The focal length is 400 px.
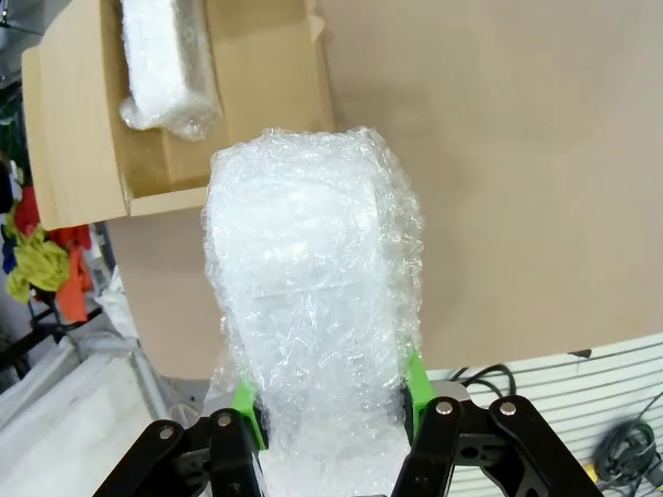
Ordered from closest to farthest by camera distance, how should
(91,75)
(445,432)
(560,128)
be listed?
(445,432)
(91,75)
(560,128)

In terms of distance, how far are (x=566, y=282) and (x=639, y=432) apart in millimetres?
500

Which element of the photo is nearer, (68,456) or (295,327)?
(295,327)

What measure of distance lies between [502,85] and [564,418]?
0.57 m

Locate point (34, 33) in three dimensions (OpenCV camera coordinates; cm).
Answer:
(-133.1, -97.0, 123.2)

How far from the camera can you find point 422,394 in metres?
0.12

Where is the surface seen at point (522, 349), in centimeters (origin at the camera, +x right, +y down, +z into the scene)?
(21.3, 11.2, 39.9)

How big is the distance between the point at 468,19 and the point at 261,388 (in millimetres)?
362

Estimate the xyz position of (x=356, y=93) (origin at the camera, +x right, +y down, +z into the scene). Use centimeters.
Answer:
(2.4, -14.5, 35.3)

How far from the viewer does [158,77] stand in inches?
11.53

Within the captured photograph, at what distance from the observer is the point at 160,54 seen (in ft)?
0.95

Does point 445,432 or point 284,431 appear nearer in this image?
point 445,432

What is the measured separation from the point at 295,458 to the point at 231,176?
9.9cm

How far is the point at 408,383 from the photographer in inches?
4.73

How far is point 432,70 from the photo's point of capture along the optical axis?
13.29 inches

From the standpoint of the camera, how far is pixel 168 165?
0.39 metres

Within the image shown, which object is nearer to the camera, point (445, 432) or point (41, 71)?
point (445, 432)

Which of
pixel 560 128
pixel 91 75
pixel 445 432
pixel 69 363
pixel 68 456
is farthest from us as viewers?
pixel 69 363

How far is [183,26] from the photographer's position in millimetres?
297

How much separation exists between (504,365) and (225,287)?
0.56 m

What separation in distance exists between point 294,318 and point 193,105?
276mm

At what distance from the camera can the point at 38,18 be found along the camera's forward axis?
1.22 meters

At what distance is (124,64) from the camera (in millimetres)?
306
